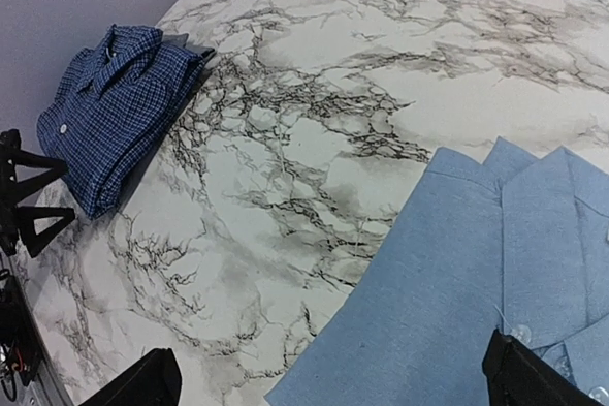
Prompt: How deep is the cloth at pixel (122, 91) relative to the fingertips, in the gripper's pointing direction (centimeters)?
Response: 31.0 cm

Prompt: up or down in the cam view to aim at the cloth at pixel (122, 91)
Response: Up

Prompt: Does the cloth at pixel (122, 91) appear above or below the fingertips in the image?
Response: Above

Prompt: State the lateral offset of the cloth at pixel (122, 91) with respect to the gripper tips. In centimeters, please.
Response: 22.9 cm left

